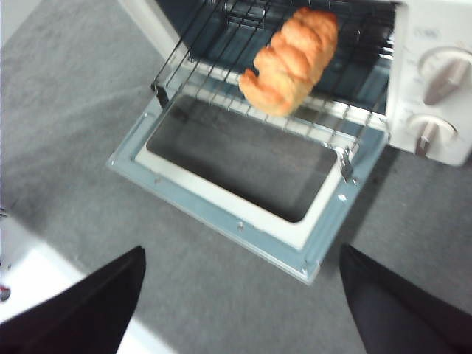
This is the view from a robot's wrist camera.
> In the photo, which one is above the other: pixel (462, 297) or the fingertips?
In the photo, the fingertips are above pixel (462, 297).
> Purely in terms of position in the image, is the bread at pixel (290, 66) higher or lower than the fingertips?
The bread at pixel (290, 66) is higher in the image.
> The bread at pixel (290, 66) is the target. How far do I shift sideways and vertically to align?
Correction is 4.4 centimeters to the right and 5.6 centimeters up.
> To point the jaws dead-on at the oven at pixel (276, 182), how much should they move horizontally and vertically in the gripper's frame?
The in-plane displacement from the gripper axis to the oven at pixel (276, 182) amounts to 4.0 centimeters to the right and 7.5 centimeters down.
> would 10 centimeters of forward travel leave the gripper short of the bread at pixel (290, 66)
Yes.
